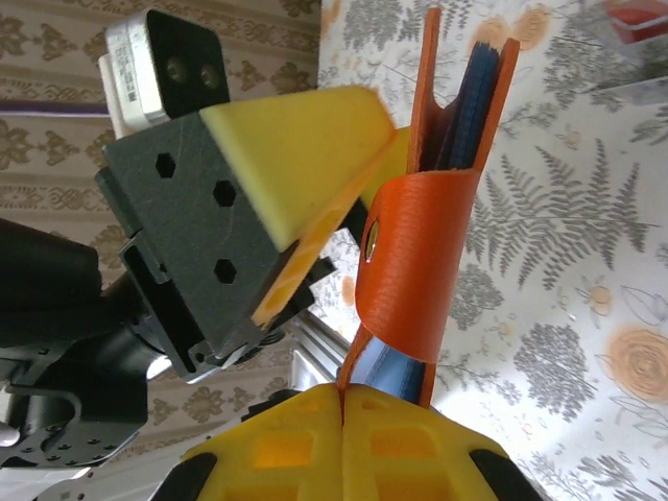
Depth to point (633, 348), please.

Maybe 22.7cm.

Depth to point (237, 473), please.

Maybe 5.9cm.

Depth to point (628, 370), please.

Maybe 23.0cm.

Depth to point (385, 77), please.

Maybe 45.7cm.

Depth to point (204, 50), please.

Maybe 17.2cm.

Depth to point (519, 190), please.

Maybe 29.7cm.

